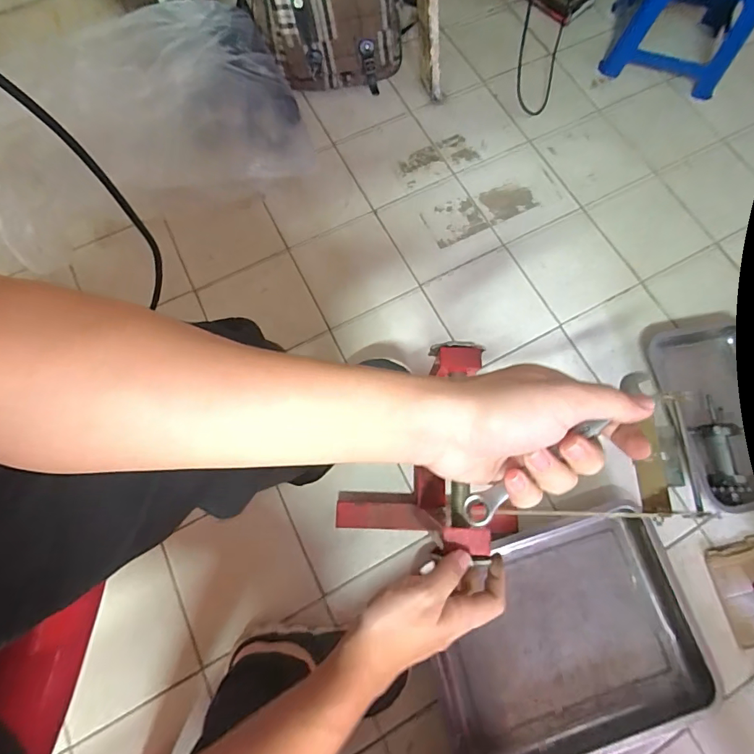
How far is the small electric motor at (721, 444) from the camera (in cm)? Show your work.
Edge pixels: (706, 394), (741, 506)
Real span ≈ 19.0 cm
Span in the image = √((741 − 706)² + (506 − 394)²) = 117 px
Focal length ≈ 430 px
Distance = focal length × real span / span in the image = 430 × 19.0 / 117 = 69.8 cm
